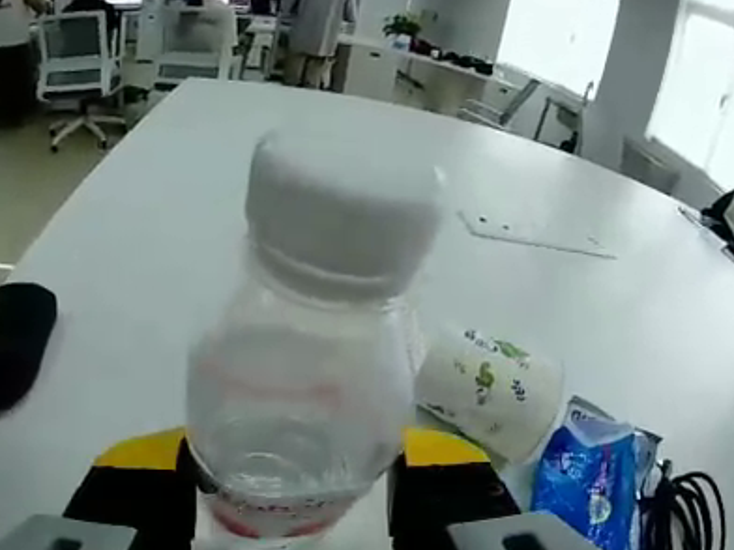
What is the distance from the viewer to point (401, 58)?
9.541 ft

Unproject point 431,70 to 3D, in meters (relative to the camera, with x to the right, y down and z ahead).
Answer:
(0.692, -1.935, 3.414)

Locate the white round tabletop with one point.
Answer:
[244, 146]

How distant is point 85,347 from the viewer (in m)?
0.200

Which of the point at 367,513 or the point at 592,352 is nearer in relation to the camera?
the point at 367,513

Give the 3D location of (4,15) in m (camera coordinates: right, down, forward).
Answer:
(-2.228, -1.701, 1.288)

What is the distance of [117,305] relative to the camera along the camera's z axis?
235 millimetres

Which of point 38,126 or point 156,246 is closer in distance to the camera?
point 156,246

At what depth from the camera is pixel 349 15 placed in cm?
232.7

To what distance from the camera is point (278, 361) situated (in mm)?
64

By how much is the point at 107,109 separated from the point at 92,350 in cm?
283.4

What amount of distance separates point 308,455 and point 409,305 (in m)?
0.252

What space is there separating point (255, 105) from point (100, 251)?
500 mm

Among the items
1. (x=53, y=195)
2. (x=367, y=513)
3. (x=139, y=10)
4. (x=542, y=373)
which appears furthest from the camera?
(x=139, y=10)

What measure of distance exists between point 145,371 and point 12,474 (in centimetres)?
10.6

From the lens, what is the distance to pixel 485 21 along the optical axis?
424.4 centimetres

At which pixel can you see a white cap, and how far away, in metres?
(345, 208), 0.052 metres

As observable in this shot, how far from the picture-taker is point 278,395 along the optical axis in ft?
0.222

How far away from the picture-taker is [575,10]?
2.875 m
